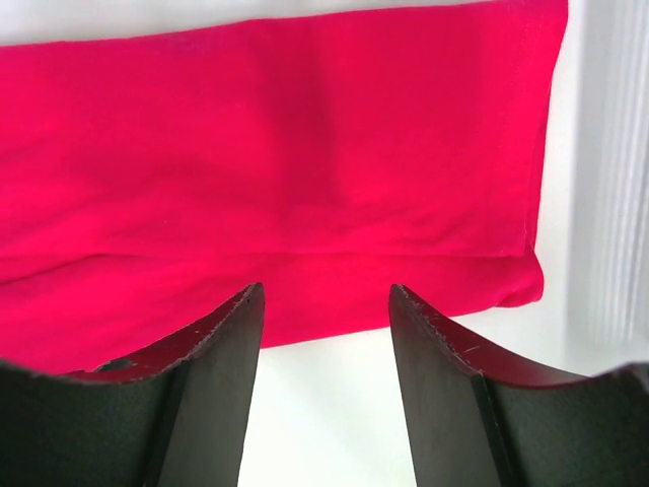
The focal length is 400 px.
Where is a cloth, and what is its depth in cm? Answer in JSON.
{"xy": [332, 157], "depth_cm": 23.7}
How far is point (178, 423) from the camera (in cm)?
6.7
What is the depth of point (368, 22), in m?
0.22
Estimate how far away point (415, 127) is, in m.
0.23
